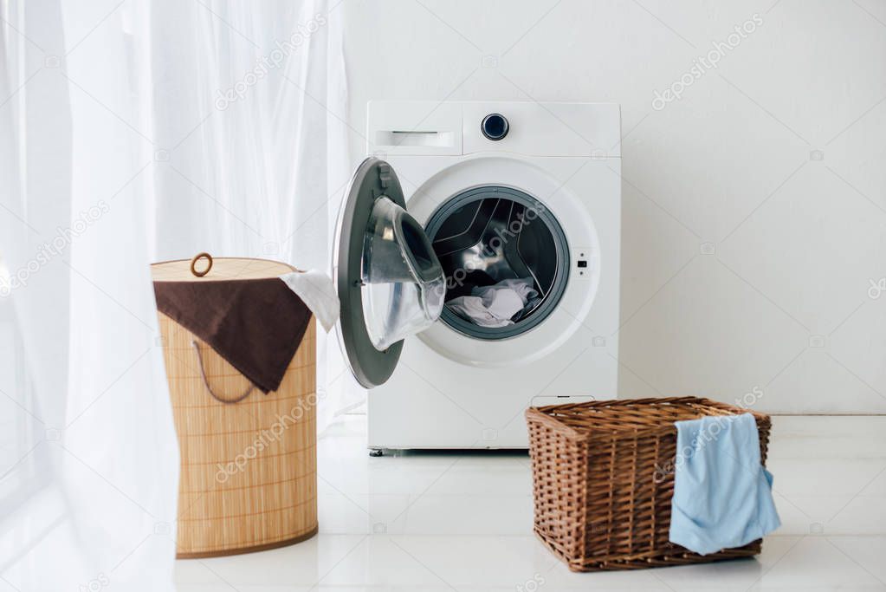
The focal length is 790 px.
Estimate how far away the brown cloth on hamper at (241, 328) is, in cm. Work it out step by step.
Endpoints: (155, 282), (282, 381)
Actual size: about 30.0 cm
Size in pixels = sqrt((282 - 155)^2 + (381 - 282)^2) = 161 px
Distance from the camera = focal length * actual size / size in pixels = 790 * 30.0 / 161 = 147.2 cm
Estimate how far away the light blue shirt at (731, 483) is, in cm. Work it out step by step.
Endpoints: (720, 415), (720, 551)
Actual size: about 24.7 cm
Size in pixels = 551 - 415 = 136 px
Distance from the camera = focal length * actual size / size in pixels = 790 * 24.7 / 136 = 143.5 cm
